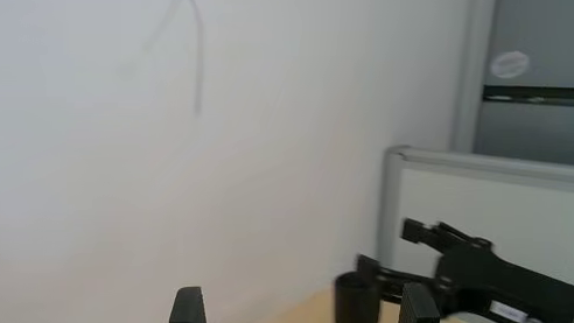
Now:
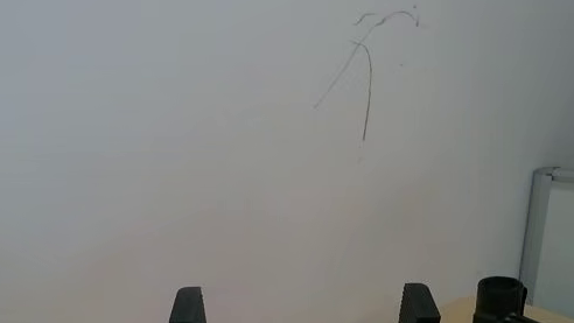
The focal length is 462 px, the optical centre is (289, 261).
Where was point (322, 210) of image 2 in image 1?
[152, 196]
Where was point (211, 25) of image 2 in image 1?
out of view
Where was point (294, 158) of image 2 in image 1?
[108, 131]
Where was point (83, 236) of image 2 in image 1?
out of view
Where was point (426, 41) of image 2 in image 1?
out of view
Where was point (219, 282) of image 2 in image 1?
[9, 298]
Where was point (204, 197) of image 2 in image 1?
out of view
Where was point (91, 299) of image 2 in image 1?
out of view
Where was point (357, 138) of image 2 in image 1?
[191, 108]
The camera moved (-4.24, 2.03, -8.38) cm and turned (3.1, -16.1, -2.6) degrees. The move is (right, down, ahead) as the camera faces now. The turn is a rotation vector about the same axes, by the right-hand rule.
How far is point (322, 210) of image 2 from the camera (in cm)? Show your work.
Match in image 1: (152, 196)
Lens distortion: small
Corrected for the turn = (152, 196) rotated by (-3.1, 16.1, 2.6) degrees = (288, 221)
Shift in x = 288 - 322 = -34 px
Pixels from centre = 288 - 289 = -1 px
Depth = (focal length * move right - pixels from centre * move ahead) / shift = (462 * (-4.24) - (-1) * (-8.38)) / (-34) = (-1958.88 - 8.38) / (-34) = -1967.26 / (-34) = 57.9 cm
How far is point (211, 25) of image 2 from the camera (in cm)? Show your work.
Match in image 1: out of view, so can't triangulate
Estimated depth: about 42.0 cm
